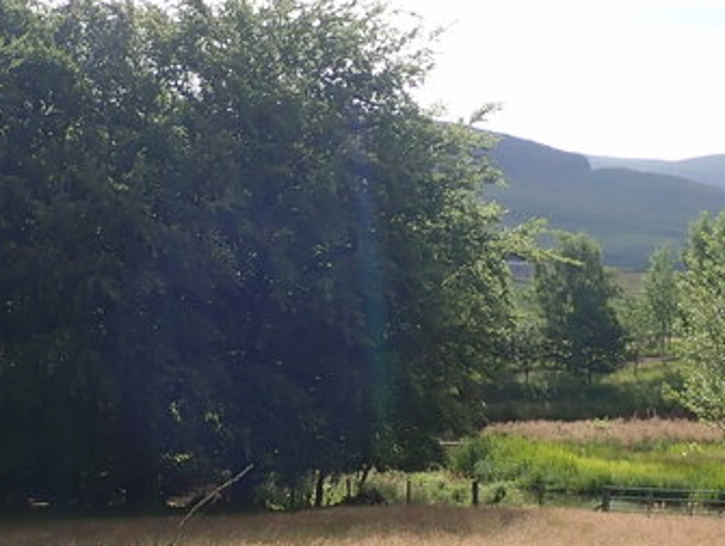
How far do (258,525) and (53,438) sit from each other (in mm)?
6662

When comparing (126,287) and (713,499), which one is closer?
(126,287)

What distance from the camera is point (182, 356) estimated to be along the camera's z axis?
28835mm

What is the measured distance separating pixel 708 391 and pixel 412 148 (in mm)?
13935

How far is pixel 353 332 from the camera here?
96.4 ft

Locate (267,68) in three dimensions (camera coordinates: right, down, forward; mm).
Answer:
(-2660, -5615, 31048)

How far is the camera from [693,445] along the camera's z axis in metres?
53.8

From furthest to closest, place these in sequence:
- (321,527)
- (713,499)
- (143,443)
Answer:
1. (713,499)
2. (143,443)
3. (321,527)

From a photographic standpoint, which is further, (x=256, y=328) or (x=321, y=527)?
(x=256, y=328)

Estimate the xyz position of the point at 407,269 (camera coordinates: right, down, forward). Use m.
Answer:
(1.20, -0.07, 31.00)

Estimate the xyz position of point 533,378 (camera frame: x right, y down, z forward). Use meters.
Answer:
(11.65, 7.30, 78.83)

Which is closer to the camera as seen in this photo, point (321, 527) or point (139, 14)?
point (321, 527)

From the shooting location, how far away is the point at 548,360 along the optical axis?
80.9 metres

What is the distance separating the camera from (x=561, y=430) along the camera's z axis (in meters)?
58.8

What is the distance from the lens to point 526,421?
6583 cm

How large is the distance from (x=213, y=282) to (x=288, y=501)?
971 centimetres

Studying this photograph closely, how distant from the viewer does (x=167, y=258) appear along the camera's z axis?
28.2 meters

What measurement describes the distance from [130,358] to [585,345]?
171 feet

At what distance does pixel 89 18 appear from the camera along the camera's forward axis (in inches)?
1218

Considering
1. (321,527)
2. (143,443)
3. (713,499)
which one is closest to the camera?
(321,527)

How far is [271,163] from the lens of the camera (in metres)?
29.7

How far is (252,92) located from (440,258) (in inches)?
284

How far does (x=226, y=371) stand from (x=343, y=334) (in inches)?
127
